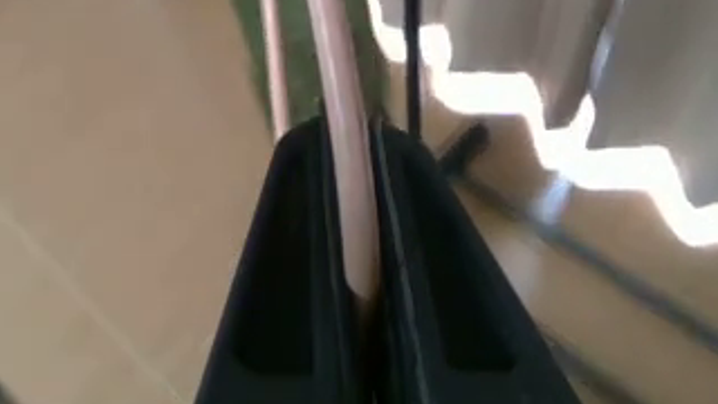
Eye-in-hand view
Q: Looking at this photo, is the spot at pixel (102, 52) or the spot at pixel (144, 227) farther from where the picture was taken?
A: the spot at pixel (102, 52)
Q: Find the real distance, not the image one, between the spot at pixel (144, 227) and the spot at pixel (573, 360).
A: approx. 0.707 m
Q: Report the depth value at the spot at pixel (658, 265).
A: approx. 1.113 m
